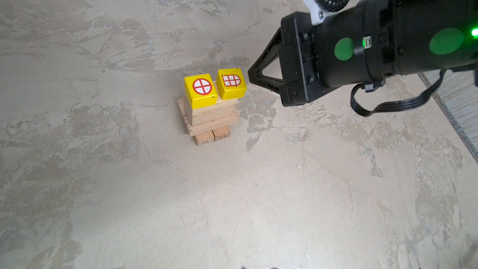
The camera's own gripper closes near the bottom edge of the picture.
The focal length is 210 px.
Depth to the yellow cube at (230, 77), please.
Around 246 mm.
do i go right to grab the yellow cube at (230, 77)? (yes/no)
No.
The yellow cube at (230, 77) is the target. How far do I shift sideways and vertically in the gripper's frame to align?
Left: 30 mm, then up: 43 mm.
